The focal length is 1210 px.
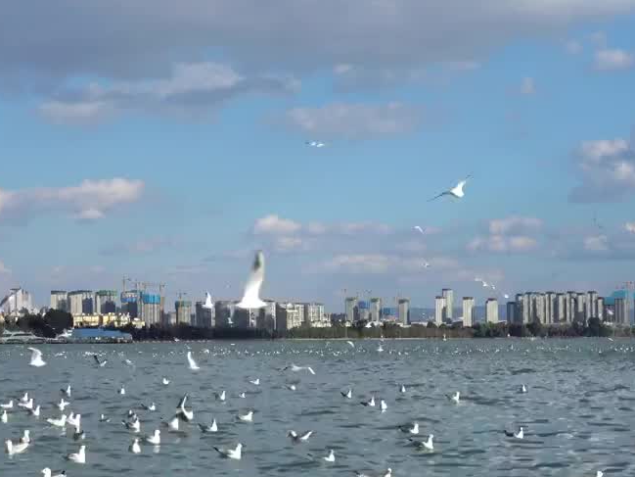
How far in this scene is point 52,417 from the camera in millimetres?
40926

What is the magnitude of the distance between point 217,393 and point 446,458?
28.6 m

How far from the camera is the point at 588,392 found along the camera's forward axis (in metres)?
60.5

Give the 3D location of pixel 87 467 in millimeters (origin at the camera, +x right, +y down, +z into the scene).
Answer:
(-5365, 5342, 27901)

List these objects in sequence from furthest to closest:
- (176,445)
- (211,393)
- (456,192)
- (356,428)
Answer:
(211,393) → (456,192) → (356,428) → (176,445)

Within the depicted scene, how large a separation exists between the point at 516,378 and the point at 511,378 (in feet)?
1.20

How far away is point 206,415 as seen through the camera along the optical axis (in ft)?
145

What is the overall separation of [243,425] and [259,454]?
9.08m

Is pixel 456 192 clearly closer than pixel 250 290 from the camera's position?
No

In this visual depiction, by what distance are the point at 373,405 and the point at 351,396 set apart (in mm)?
7964

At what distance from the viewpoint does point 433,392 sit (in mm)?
60067

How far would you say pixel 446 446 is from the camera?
33.0 metres

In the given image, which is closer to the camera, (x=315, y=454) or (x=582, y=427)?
(x=315, y=454)

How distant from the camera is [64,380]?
255 ft

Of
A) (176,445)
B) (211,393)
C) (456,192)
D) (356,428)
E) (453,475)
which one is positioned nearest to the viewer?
(453,475)

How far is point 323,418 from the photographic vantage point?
4326cm

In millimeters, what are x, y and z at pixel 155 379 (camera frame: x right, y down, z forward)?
(-10496, 9103, 77512)

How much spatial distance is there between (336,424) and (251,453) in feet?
31.3

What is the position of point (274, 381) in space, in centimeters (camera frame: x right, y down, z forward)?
(-268, 887, 7476)

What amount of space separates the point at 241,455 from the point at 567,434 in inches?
444

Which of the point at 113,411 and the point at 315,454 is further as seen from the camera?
the point at 113,411

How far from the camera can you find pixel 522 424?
130 ft

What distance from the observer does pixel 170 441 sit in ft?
111
